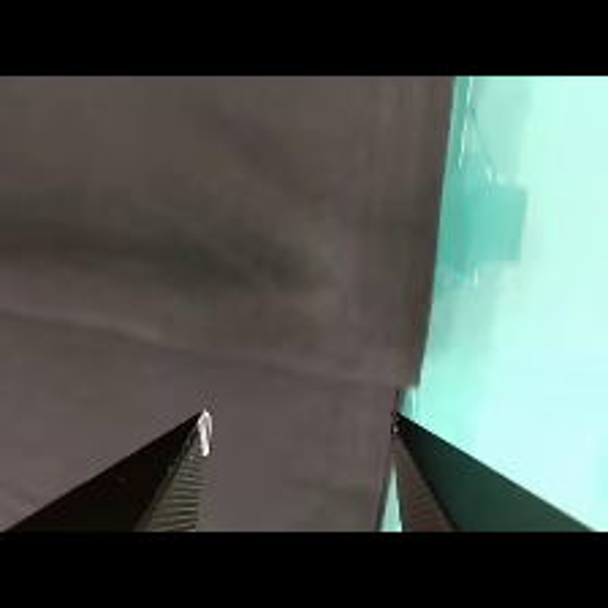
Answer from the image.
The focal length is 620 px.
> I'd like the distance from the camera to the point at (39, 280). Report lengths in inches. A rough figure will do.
10
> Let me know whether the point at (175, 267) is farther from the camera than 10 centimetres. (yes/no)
yes
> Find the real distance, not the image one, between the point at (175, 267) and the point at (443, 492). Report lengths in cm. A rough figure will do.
15
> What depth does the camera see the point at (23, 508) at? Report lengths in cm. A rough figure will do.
31
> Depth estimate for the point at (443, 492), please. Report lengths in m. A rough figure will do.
0.12
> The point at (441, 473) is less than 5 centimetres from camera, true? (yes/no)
no
